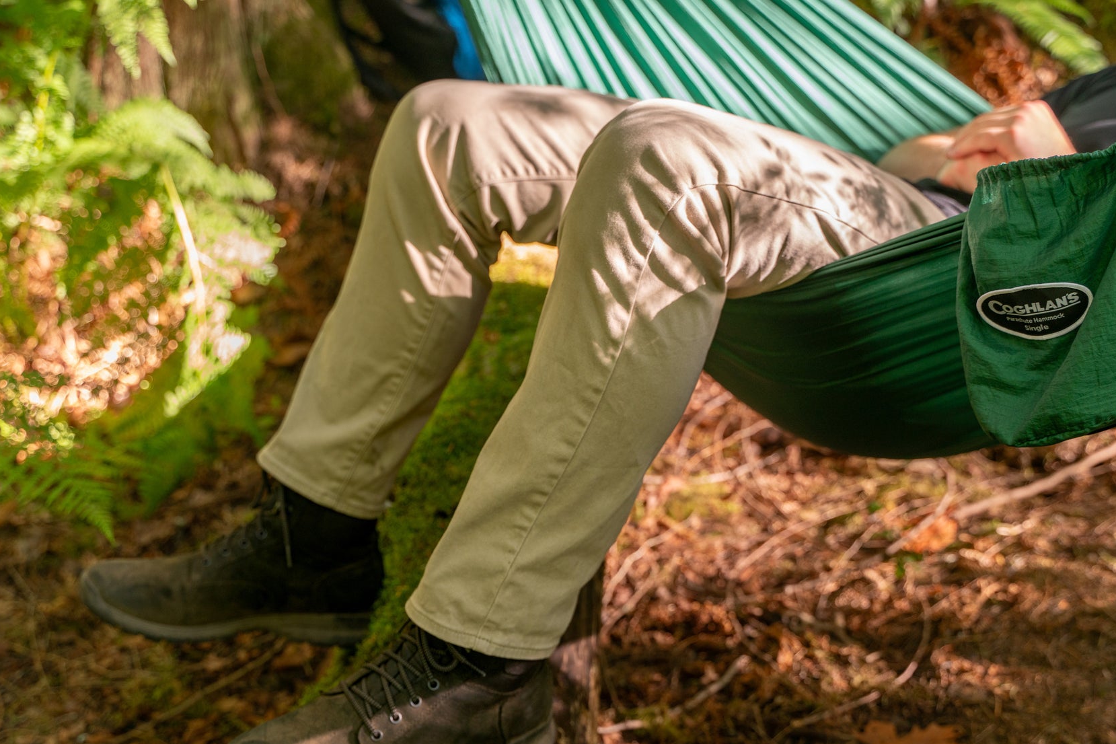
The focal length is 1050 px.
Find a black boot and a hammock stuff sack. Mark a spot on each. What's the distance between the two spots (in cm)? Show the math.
Black boot: at (391, 739), depth ≈ 89.4 cm
Hammock stuff sack: at (1065, 292), depth ≈ 70.6 cm
Difference in the image plane ≈ 60.5 cm
Depth difference = 89.4 − 70.6 = 18.8 cm
Distance = √(difference in the image plane² + depth difference²) = √(60.5² + 18.8²) = 63.4 cm
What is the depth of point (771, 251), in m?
0.839
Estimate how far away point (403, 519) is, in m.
1.189
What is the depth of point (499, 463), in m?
0.849
